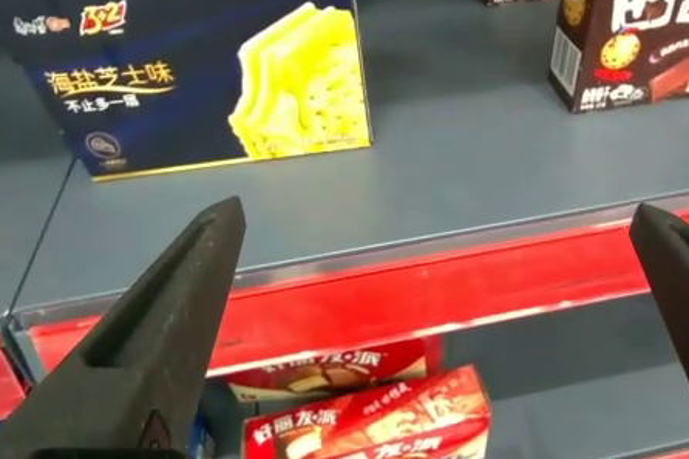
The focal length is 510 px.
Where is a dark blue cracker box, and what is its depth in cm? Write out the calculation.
Pixel: (186, 68)
Edge pixels: (25, 74), (358, 37)
Apparent span = sqrt((358 - 25)^2 + (74 - 37)^2) = 335 px
True span: about 15.7 cm
Depth = focal length * true span / apparent span = 510 * 15.7 / 335 = 23.9 cm
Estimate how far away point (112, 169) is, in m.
0.277
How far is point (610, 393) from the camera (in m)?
0.611
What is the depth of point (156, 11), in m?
0.225
